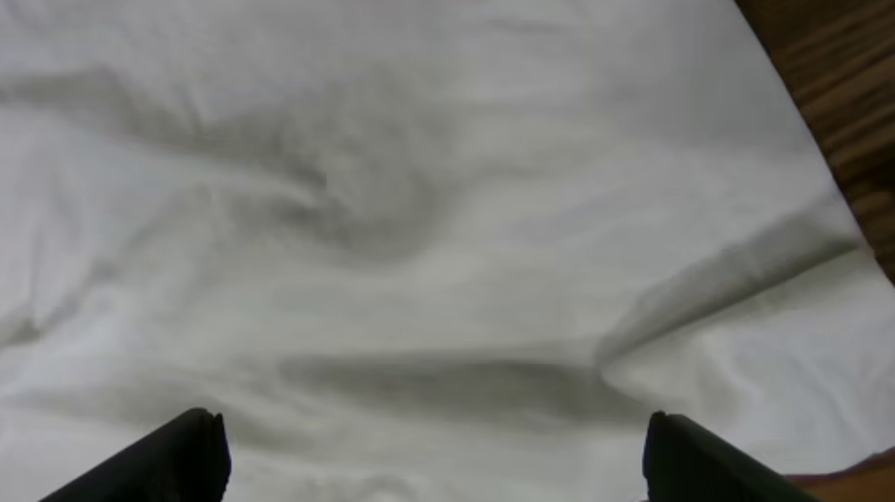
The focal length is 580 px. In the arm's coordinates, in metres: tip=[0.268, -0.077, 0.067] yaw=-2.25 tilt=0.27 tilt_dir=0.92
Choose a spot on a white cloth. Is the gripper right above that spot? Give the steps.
White cloth: pixel (352, 174)
Spot straight below the gripper: (514, 234)
Gap right in the image ≈ -0.049 m
Gap up in the image ≈ 0.013 m
Image right, in the arm's axes = (cos(yaw), sin(yaw)) = (cos(-2.25), sin(-2.25)) = (-0.628, -0.778)
Image up, in the arm's axes = (-sin(yaw), cos(yaw)) = (0.778, -0.628)
Move = gap right × image right + gap up × image up = -0.049 × (-0.628, -0.778) + 0.013 × (0.778, -0.628) = (0.041, 0.030) m
New position = tip + move = (0.268, -0.077) + (0.041, 0.030) = (0.309, -0.047) m
Distance to move = √(0.041² + 0.030²) = 0.051 m
Lined up (within 0.02 m)? 0.051 ≥ 0.02, so no
